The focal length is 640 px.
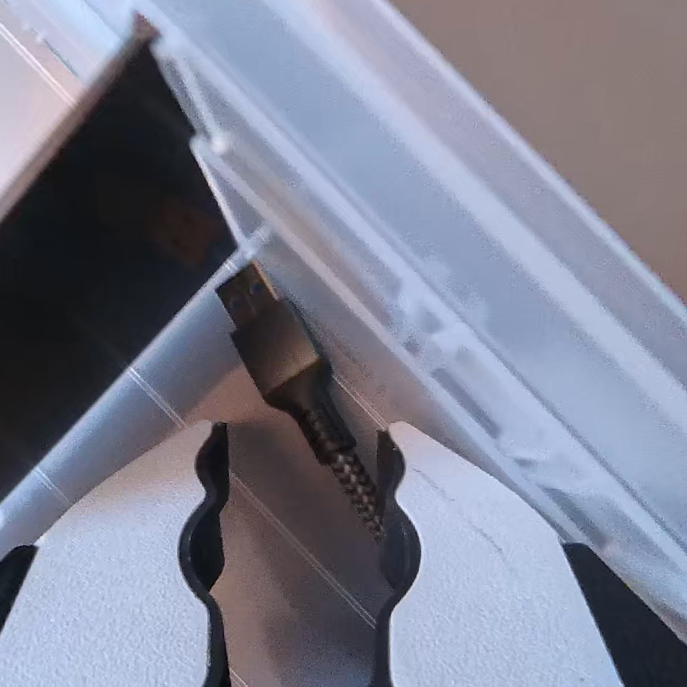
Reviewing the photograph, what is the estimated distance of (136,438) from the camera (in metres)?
0.152

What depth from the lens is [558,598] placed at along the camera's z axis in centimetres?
8.0

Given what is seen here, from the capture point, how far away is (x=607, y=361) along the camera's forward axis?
0.054m

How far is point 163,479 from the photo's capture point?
0.102 metres
